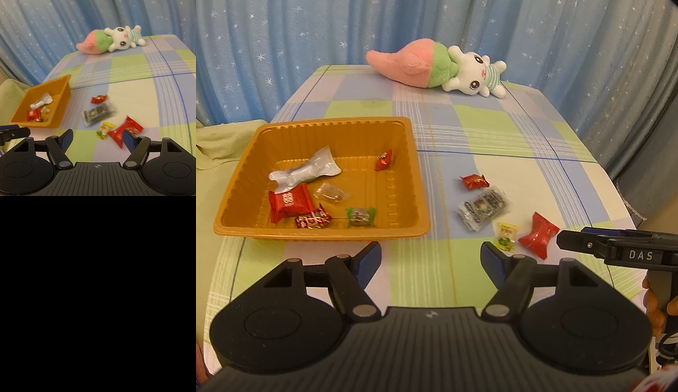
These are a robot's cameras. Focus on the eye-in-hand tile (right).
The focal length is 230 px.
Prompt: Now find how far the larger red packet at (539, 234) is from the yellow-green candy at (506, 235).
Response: About 49 mm

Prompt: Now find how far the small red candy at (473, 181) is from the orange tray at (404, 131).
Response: About 137 mm

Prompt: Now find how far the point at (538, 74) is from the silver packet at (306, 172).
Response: About 868 mm

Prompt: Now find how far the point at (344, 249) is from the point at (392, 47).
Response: About 726 mm

